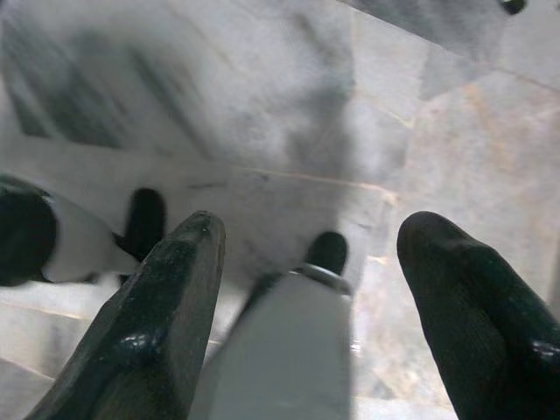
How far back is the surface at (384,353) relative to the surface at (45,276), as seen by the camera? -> 31.2 cm
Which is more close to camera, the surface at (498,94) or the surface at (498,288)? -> the surface at (498,288)
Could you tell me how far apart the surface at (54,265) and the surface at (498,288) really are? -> 36.2 cm
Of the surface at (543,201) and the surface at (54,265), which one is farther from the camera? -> the surface at (543,201)
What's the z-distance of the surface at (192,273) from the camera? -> 6.7 cm
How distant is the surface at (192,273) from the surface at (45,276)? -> 32.2 cm
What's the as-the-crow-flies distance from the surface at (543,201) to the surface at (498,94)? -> 20.6 cm
